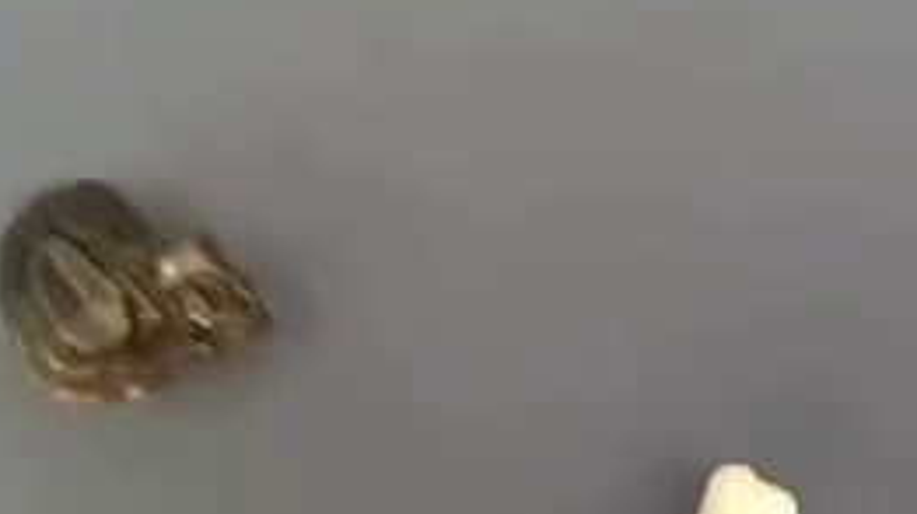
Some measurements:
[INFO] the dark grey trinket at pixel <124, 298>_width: 0.021 m
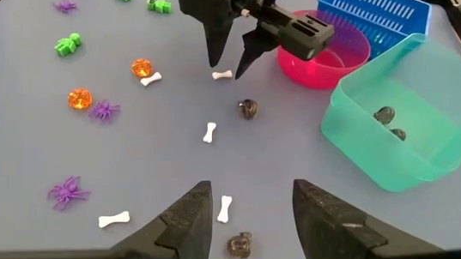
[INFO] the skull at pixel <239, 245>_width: 0.020 m
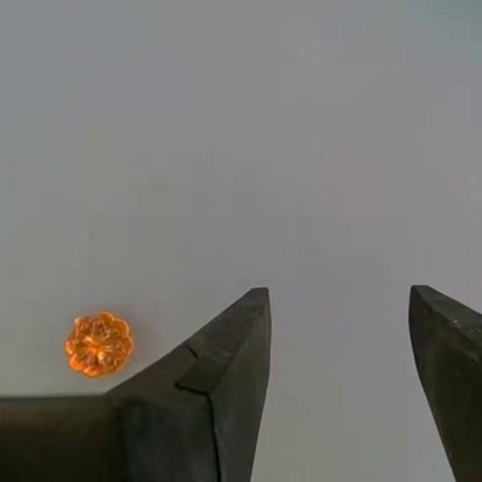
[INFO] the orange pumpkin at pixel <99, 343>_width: 0.024 m
